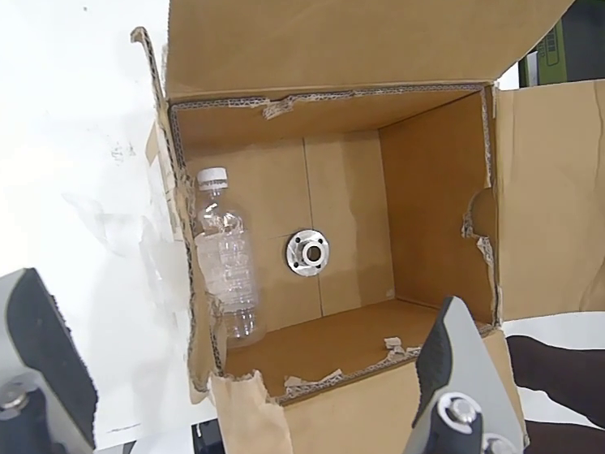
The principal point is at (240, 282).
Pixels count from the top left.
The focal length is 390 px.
[request] Express the location of the round metal flange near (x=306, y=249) relative to the camera as a 3D vector in inches, with the axes being x right, y down, z forward.
[reply] (2.8, -1.5, 18.4)
[request] position of the bottle wrt camera, x right, y down, z forward, units inches?
[reply] (-1.0, -1.7, 15.6)
